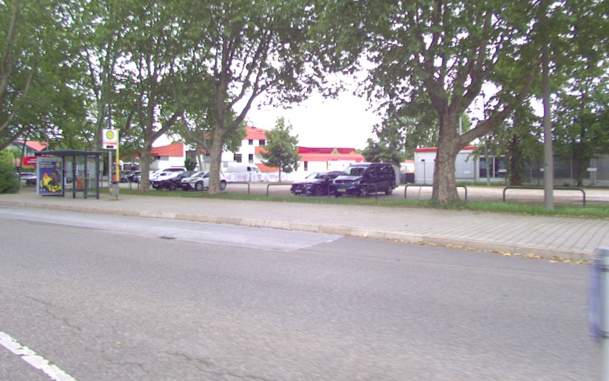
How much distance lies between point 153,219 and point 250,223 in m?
3.72

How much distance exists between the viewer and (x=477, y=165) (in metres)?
42.1

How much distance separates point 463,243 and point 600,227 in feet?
13.1

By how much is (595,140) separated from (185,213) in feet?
94.5

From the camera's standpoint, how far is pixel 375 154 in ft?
142

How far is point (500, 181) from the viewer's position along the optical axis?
41074 millimetres

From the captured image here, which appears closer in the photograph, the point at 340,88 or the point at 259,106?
the point at 259,106

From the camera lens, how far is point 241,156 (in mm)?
77172

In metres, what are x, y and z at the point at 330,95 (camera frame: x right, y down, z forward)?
(1.70, -6.09, 30.44)

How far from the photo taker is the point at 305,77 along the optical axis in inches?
1244

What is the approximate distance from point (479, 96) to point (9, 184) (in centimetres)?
2926

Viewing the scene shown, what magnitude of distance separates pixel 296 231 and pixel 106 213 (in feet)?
30.5

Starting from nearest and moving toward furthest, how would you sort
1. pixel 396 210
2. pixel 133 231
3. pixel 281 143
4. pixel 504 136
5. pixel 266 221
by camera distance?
pixel 133 231 → pixel 266 221 → pixel 396 210 → pixel 504 136 → pixel 281 143

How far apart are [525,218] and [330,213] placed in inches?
223

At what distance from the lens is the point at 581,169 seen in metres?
34.6

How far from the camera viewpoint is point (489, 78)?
18033mm

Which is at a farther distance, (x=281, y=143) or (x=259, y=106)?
(x=281, y=143)

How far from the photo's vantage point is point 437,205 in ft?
60.4

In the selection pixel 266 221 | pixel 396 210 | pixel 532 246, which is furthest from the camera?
pixel 396 210

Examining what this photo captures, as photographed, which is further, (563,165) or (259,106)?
(563,165)

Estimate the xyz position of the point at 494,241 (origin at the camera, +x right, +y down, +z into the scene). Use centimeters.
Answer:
(393, 102, 971)

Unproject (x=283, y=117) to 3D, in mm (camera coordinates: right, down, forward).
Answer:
(-2353, -8005, 52213)

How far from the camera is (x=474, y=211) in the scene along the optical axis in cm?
1610
